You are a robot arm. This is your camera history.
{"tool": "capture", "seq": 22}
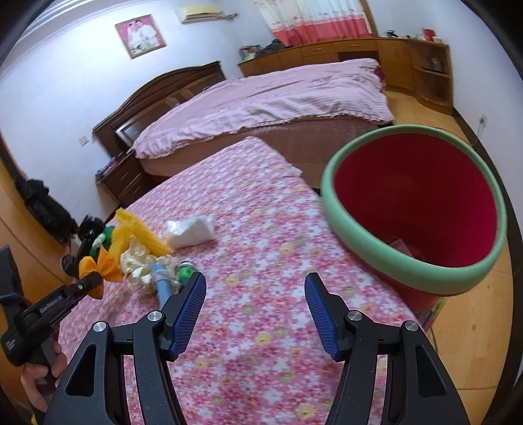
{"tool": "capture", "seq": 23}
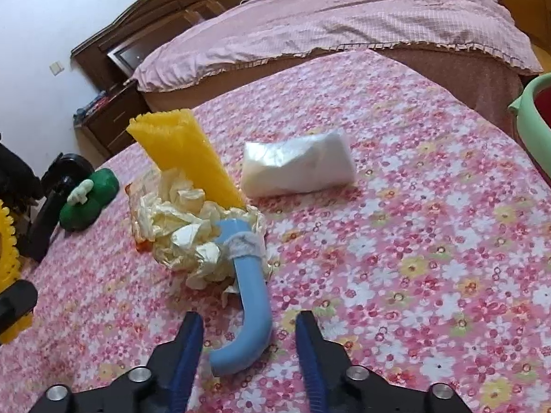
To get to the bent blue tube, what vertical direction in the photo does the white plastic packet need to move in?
down
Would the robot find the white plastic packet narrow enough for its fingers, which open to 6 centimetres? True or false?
true
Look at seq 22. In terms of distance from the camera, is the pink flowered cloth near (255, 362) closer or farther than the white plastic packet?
closer
